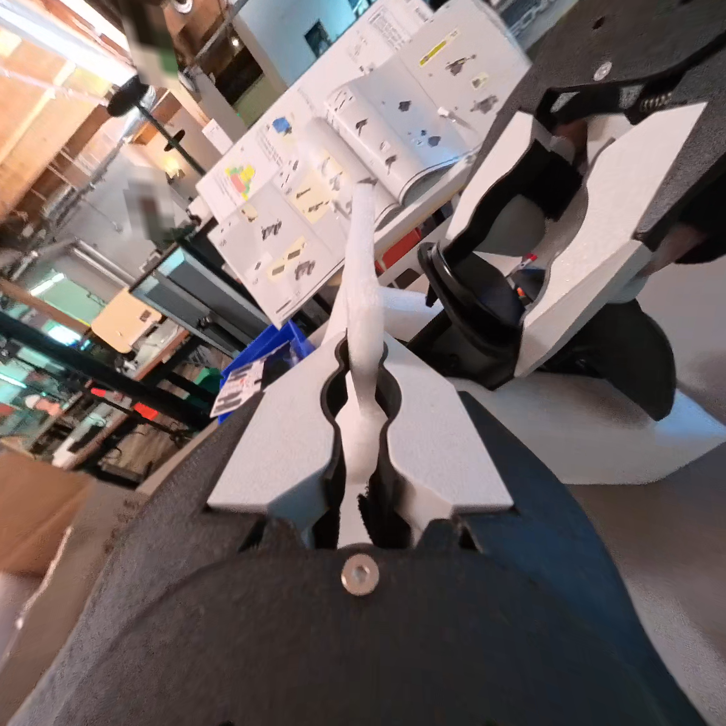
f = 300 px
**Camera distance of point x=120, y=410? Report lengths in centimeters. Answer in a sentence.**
Point x=120, y=410 is at a depth of 189.5 cm.

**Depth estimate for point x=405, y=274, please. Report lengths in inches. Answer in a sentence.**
Measured from the camera, point x=405, y=274 is 26.9 in away.

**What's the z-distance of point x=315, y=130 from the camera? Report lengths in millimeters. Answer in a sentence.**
The z-distance from the camera to point x=315, y=130 is 450 mm.

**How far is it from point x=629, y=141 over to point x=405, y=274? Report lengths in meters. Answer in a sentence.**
The segment joining point x=629, y=141 and point x=405, y=274 has a length of 0.590 m.

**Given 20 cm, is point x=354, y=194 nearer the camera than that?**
Yes.

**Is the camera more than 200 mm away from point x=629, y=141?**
No.

